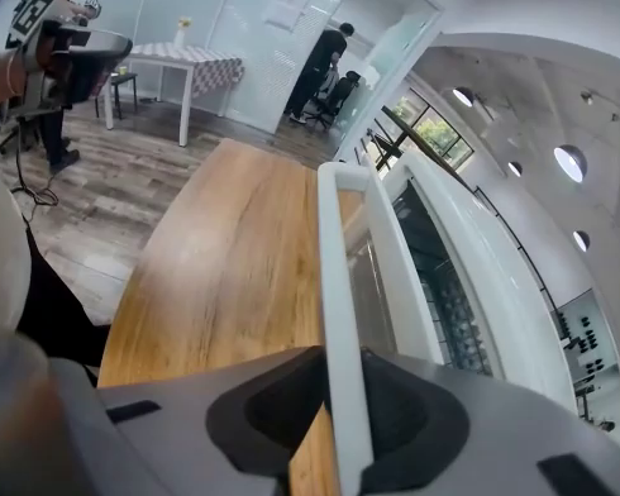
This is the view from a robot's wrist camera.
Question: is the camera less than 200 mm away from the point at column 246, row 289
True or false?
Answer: false

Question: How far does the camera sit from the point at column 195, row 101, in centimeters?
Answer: 199.6

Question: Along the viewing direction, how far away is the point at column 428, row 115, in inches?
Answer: 165.4

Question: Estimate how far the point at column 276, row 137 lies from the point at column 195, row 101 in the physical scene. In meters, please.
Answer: 1.185

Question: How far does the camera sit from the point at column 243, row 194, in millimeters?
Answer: 423

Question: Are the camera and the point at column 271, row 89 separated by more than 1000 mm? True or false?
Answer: true

